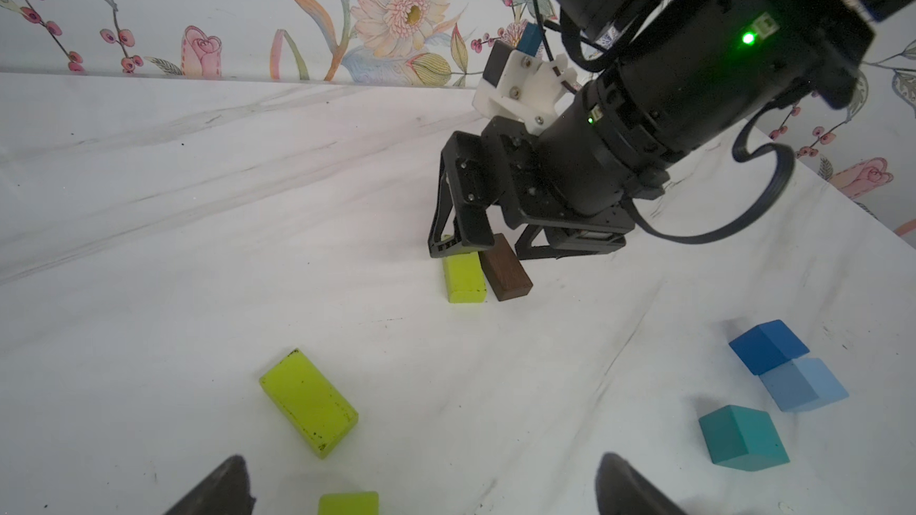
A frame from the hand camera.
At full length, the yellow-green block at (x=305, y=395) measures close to 0.06 m.
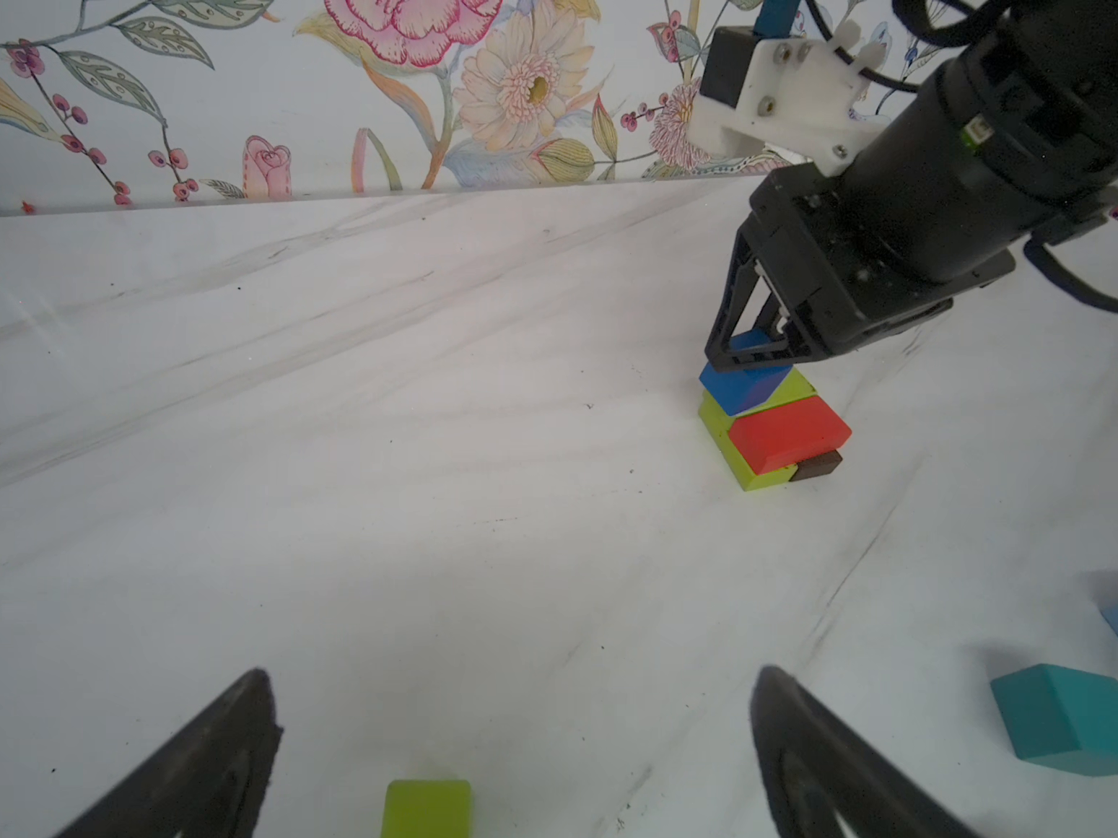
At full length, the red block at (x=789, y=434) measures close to 0.06 m.
